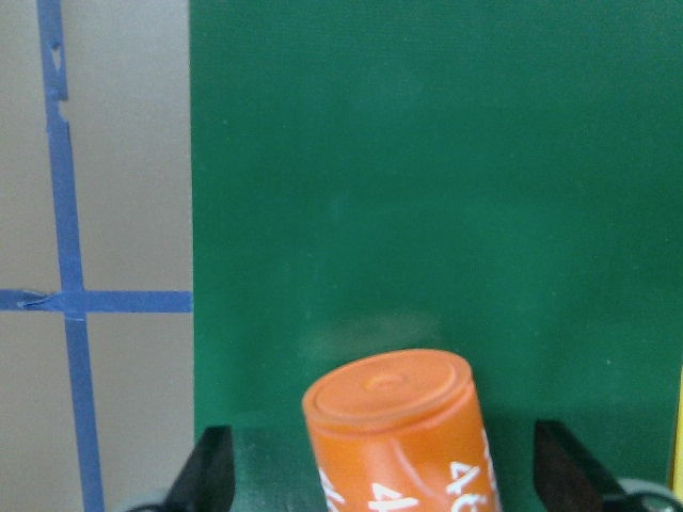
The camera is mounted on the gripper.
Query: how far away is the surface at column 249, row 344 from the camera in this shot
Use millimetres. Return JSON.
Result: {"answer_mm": 151}
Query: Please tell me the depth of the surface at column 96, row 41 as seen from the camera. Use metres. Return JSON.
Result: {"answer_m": 0.208}
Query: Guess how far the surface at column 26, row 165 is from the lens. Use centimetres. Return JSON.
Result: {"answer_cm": 21.6}
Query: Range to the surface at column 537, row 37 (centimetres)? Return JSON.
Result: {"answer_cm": 13.8}
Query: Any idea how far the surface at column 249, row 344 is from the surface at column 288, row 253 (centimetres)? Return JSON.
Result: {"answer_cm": 3.1}
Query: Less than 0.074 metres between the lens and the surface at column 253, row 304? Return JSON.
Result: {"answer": false}
